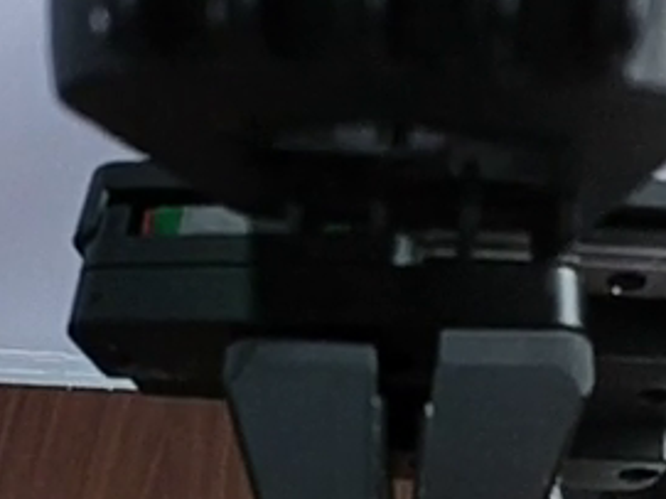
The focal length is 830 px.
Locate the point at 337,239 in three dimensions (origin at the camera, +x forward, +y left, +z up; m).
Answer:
(0.113, -0.001, 0.001)

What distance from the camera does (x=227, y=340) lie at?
0.111 m

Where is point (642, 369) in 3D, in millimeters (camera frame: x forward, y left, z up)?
(124, -49, -19)

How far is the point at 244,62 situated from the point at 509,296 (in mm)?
75

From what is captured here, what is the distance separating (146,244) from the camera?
116 mm

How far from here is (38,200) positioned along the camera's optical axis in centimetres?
60.7

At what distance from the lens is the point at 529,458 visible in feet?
0.325

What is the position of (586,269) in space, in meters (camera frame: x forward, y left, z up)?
(0.114, -0.036, -0.002)

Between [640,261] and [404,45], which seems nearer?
[404,45]

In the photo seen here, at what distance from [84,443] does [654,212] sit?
21.15 inches

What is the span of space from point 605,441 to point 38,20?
0.503 metres

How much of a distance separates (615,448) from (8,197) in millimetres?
557

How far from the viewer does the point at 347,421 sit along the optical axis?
10.1cm

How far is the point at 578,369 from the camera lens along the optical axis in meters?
0.101

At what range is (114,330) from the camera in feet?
0.369

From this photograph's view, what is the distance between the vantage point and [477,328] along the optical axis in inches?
4.19

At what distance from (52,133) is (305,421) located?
526 mm

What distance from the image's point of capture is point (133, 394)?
62.2cm

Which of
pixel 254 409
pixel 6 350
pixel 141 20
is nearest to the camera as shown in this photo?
pixel 141 20

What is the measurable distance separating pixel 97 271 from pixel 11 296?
58.6cm

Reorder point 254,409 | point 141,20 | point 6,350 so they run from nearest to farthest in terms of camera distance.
1. point 141,20
2. point 254,409
3. point 6,350

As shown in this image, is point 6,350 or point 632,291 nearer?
point 632,291

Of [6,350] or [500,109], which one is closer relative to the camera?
[500,109]
